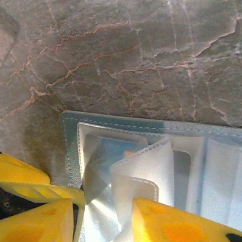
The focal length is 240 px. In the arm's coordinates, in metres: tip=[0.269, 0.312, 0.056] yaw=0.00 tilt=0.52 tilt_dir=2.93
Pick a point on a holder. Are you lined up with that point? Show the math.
Holder: at (71, 132)
Going straight down, the gripper lands at: (114, 193)
Gap right in the picture ≈ -0.040 m
Gap up in the picture ≈ 0.010 m
Picture right, in the arm's axes = (cos(yaw), sin(yaw)) = (cos(0.00), sin(0.00)) = (1.000, 0.000)
Picture up, in the arm's axes = (-sin(yaw), cos(yaw)) = (0.000, 1.000)
Move = gap right × picture right + gap up × picture up = -0.040 × (1.000, 0.000) + 0.010 × (0.000, 1.000) = (-0.040, 0.010) m
Goal = tip + move = (0.269, 0.312) + (-0.040, 0.010) = (0.229, 0.322) m
Distance to move = √((-0.040)² + 0.010²) = 0.041 m
Lined up (within 0.02 m)? 0.041 ≥ 0.02, so no
